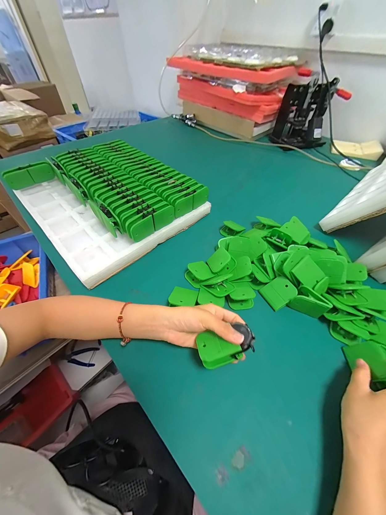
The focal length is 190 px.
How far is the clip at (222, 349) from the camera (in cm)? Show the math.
Edge pixels: (198, 353), (254, 337)
True size: about 8.2 cm
Apparent size = sqrt((254 - 198)^2 + (353 - 337)^2) = 58 px
Distance = focal length * true size / apparent size = 190 * 8.2 / 58 = 26.9 cm
